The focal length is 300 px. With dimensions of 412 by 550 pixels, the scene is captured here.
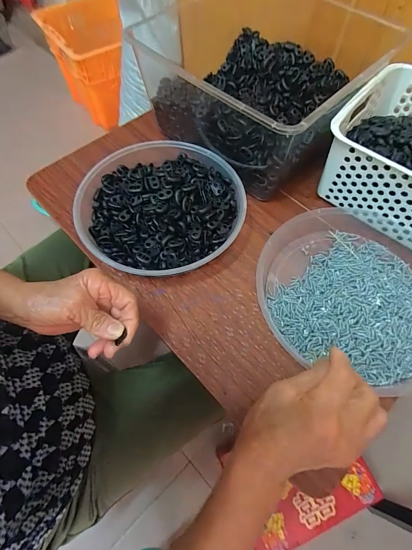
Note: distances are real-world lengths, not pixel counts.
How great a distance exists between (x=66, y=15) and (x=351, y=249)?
1.714 meters

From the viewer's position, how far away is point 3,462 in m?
0.238

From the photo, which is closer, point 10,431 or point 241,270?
point 10,431

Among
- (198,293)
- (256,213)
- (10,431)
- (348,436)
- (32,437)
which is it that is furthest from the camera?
(256,213)

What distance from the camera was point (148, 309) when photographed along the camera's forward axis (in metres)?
0.378

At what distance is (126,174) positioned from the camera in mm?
452

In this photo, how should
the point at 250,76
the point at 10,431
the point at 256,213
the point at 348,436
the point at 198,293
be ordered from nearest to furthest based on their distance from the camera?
the point at 348,436 → the point at 10,431 → the point at 198,293 → the point at 256,213 → the point at 250,76

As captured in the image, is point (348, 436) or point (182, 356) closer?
point (348, 436)

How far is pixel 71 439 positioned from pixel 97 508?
0.124m

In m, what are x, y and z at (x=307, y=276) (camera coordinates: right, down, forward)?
(0.135, 0.001, 0.395)

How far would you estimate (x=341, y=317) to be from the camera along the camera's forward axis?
340 mm

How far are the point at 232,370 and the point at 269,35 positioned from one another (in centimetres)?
64.7

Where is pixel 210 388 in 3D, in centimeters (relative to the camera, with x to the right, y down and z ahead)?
(0.5, 12.8, 33.7)

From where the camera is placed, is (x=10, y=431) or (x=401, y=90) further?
(x=401, y=90)

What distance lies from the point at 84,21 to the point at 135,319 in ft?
5.503

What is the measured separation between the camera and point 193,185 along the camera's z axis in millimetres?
398

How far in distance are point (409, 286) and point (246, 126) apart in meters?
0.305

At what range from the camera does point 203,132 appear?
43.8cm

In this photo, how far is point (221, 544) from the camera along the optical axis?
0.219 m

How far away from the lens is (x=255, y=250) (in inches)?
16.43

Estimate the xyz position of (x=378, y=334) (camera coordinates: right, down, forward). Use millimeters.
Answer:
(193, 67, 332)

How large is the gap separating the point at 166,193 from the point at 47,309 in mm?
203

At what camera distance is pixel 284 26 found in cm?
56.9
